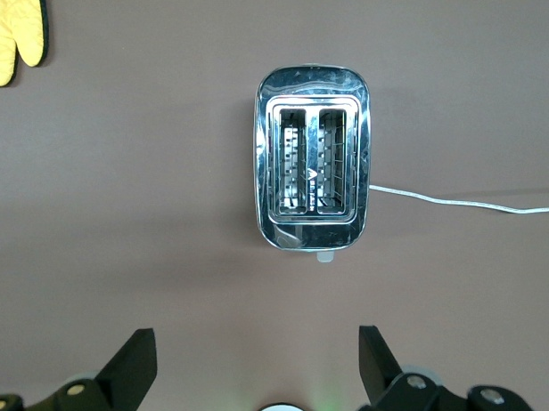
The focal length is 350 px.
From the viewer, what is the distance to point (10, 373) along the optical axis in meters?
0.708

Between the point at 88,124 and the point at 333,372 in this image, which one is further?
the point at 333,372

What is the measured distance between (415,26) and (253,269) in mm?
535

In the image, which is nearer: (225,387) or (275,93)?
(275,93)

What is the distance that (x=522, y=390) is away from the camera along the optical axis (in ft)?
2.311

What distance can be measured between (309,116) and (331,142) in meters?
0.058

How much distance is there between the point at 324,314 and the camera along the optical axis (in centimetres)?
68.4

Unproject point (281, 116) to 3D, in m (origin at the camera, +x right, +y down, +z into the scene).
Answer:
(0.009, -0.120, 0.465)

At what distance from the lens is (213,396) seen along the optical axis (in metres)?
0.714

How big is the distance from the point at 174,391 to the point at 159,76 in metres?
0.626

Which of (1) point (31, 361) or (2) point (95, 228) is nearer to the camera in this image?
(2) point (95, 228)

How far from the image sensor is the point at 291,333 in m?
0.691

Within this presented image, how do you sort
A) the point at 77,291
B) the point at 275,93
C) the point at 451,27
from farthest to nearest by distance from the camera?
the point at 77,291
the point at 451,27
the point at 275,93

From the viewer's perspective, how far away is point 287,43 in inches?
23.96

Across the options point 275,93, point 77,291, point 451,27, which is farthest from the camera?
point 77,291

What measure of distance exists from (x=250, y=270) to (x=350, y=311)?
0.707 feet

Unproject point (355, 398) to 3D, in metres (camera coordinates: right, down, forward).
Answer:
(0.169, 0.407, 0.712)

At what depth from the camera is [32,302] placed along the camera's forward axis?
68.4 centimetres

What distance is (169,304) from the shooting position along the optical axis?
0.683m

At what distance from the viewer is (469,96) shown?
620mm

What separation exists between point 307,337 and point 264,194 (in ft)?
1.214

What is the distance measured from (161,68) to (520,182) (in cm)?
69.7

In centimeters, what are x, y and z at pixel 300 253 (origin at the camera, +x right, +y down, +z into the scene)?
(5.1, 9.4, 66.6)
